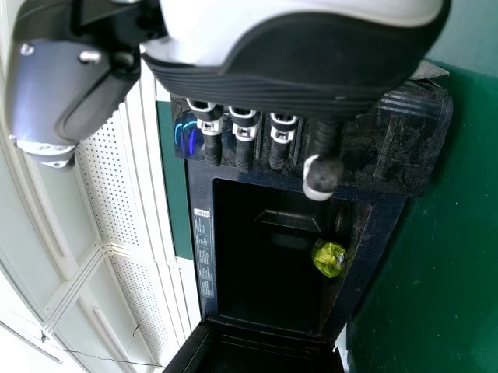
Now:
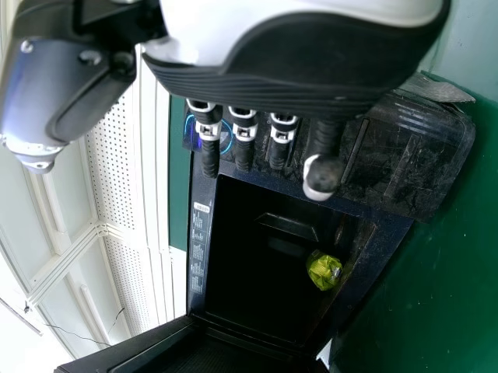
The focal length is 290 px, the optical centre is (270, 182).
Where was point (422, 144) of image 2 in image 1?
[402, 122]
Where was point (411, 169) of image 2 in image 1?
[396, 148]
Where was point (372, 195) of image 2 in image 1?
[362, 178]
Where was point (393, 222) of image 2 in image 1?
[387, 201]
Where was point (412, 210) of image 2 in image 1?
[403, 187]
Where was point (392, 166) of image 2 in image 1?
[377, 147]
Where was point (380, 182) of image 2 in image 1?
[368, 164]
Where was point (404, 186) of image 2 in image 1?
[391, 164]
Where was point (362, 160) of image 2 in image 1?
[348, 145]
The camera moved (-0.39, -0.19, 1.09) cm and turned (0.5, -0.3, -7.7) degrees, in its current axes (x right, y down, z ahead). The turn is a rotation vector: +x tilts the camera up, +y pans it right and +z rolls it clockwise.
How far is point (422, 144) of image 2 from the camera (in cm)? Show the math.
In image 1: (402, 122)
Lens distortion: too large to triangulate
Depth: about 20.3 cm
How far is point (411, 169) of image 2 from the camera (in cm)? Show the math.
In image 1: (396, 148)
Lens distortion: too large to triangulate
Depth: about 21.5 cm
